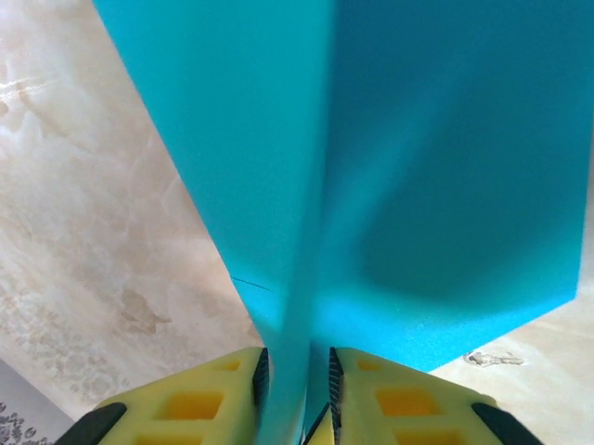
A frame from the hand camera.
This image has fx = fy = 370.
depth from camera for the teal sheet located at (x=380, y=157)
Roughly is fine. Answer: About 3 inches.
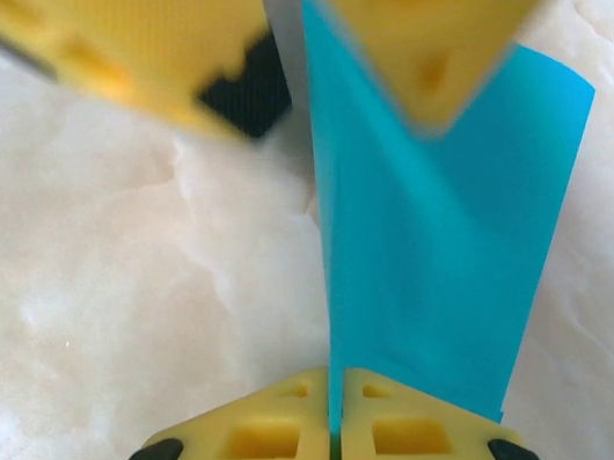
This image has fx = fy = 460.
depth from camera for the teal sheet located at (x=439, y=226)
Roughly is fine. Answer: About 5 inches.
